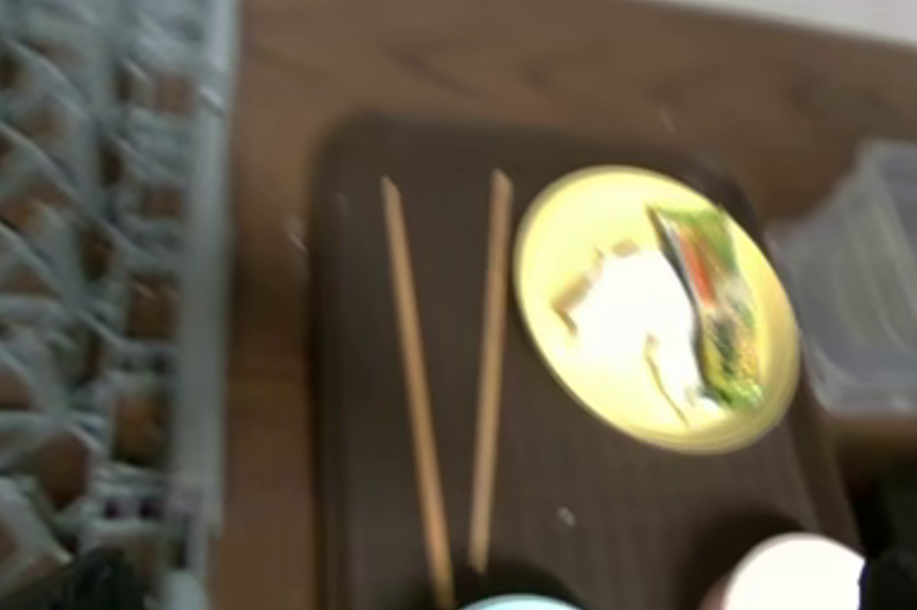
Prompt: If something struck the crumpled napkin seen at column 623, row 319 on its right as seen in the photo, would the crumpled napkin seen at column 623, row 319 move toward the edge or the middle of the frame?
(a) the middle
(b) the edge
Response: a

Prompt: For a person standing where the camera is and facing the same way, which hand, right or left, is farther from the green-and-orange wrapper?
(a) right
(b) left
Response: b

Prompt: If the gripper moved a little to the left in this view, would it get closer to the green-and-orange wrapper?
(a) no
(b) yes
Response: a

